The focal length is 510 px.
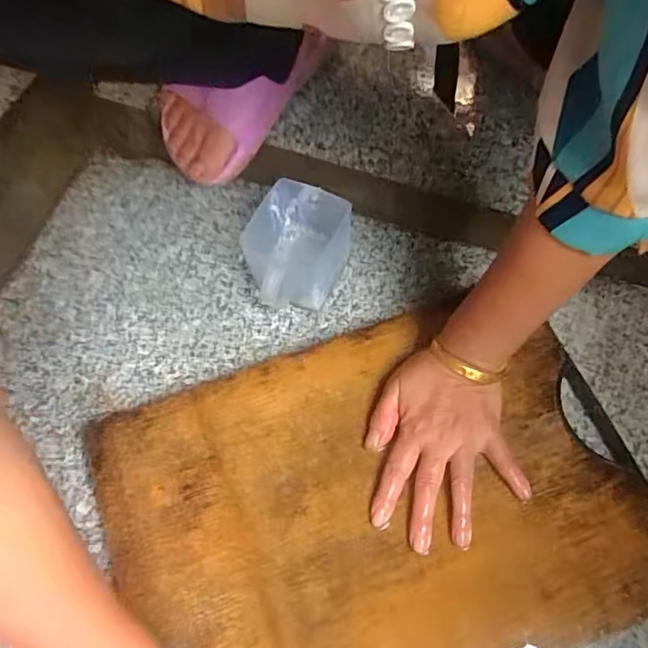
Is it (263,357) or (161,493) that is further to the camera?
(263,357)

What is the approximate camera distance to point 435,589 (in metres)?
0.35

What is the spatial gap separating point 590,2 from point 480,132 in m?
0.25

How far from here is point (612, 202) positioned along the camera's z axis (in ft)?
0.82

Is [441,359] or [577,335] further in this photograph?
[577,335]

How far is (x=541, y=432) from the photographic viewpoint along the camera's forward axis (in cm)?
39.1

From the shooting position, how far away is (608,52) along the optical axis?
0.729ft

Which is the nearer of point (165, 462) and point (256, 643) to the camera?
point (256, 643)

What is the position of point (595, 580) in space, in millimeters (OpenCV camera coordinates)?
(198, 188, 330)

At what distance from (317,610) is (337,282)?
287 mm

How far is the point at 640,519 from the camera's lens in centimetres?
35.1

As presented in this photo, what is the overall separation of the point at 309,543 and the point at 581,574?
7.97 inches

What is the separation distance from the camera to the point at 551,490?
36.7 cm

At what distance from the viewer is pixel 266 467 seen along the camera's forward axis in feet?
1.30

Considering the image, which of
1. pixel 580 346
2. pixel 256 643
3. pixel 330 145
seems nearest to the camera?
pixel 256 643

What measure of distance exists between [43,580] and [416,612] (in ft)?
0.78

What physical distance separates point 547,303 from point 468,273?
7.16 inches

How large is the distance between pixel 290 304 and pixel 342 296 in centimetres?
5.1

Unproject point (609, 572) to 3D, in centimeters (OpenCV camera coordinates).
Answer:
(21.0, 18.3, 33.2)

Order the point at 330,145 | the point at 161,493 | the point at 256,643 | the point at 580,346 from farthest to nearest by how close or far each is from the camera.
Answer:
the point at 330,145 → the point at 580,346 → the point at 161,493 → the point at 256,643

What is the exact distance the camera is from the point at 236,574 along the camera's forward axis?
1.173 ft

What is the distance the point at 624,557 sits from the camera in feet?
1.10

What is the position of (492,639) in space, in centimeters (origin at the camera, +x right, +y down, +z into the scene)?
(12.1, 22.7, 32.5)
